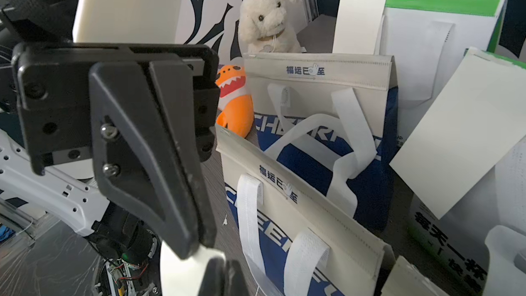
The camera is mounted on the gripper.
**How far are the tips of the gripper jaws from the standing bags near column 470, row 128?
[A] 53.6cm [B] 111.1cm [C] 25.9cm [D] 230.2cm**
[C]

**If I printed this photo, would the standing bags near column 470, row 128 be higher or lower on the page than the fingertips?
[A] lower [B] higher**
[B]

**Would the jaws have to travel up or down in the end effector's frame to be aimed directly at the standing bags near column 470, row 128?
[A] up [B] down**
[B]

